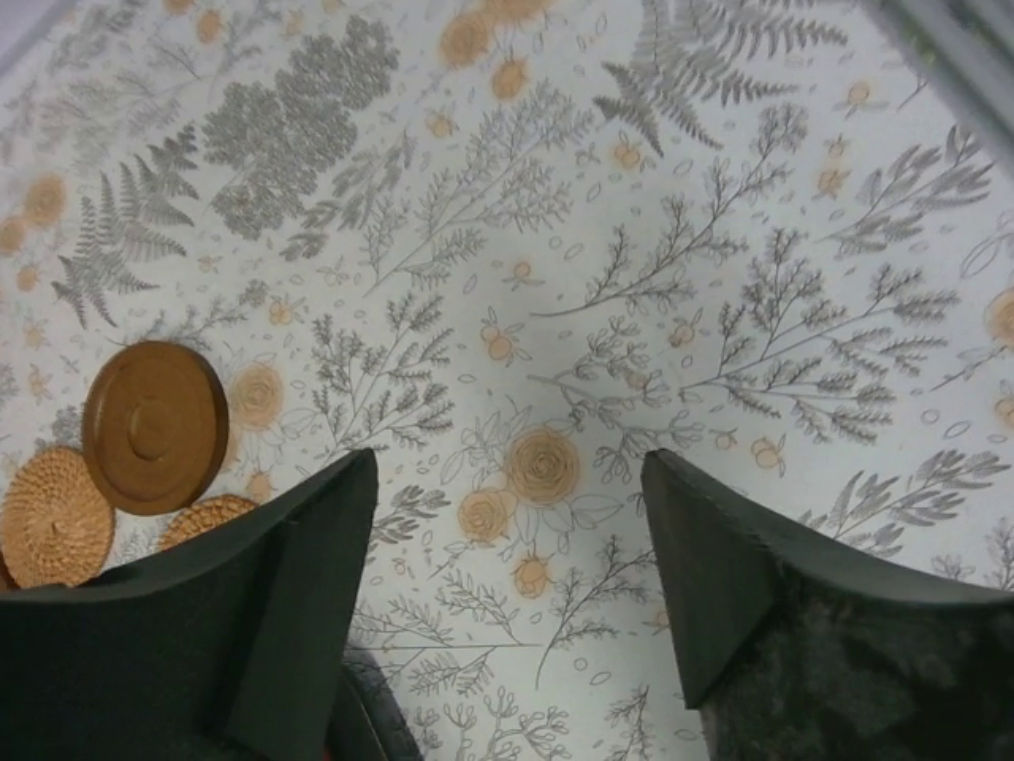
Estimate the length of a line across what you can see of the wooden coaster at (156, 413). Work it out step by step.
Actual span ≈ 10.6 cm
Opposite edges: (155, 343), (155, 514)
Apparent span = 514 - 343 = 171 px
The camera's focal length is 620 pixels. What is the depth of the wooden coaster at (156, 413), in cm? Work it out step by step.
Distance = focal length * actual span / apparent span = 620 * 10.6 / 171 = 38.4 cm
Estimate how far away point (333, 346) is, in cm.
35.9
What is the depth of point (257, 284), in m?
0.378
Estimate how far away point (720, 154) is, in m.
0.301
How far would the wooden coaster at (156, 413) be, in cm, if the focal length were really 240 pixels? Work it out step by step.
Distance = focal length * actual span / apparent span = 240 * 10.6 / 171 = 14.9 cm
